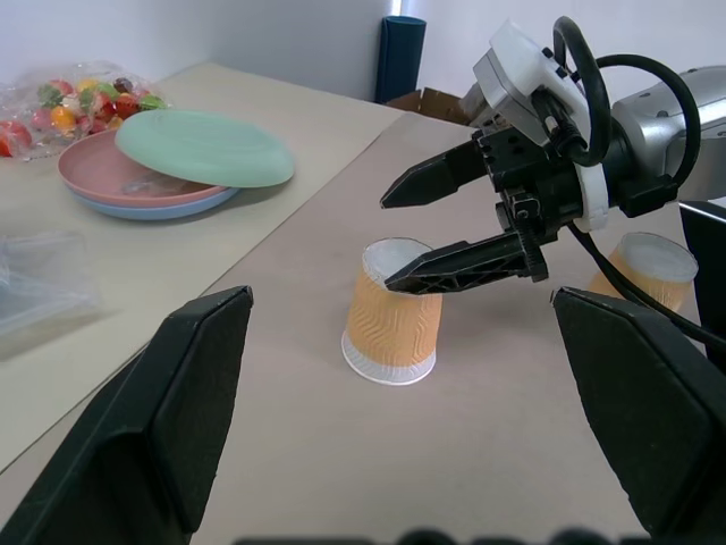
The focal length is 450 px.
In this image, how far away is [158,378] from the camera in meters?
0.06

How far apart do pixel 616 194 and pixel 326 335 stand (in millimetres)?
217

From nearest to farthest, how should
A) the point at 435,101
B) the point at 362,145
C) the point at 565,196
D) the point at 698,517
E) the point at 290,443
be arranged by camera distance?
the point at 698,517, the point at 565,196, the point at 290,443, the point at 362,145, the point at 435,101

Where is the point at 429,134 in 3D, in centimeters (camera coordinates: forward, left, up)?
(68.6, -10.3, 21.1)

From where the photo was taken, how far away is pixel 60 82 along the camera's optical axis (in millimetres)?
582

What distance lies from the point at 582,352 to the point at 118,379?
0.278ft

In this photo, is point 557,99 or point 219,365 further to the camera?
point 557,99

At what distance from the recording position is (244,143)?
538mm

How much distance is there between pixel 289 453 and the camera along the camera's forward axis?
270mm

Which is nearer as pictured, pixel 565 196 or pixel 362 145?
pixel 565 196

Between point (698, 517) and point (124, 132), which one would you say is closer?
point (698, 517)

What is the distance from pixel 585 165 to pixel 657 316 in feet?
0.44

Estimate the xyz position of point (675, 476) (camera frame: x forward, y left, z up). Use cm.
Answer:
(6.4, -4.6, -3.0)

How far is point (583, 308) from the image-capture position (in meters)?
0.09

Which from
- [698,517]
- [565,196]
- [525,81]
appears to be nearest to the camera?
[698,517]

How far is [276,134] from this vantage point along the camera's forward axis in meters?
0.64

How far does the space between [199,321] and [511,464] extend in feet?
0.85

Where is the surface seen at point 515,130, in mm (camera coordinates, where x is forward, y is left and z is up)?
(247, -85, 79)

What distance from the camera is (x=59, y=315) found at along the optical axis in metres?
0.33

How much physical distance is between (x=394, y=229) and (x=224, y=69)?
1.970 feet

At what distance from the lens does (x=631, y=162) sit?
230mm

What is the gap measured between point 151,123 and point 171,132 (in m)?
0.03

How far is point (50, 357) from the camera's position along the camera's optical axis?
0.31 m
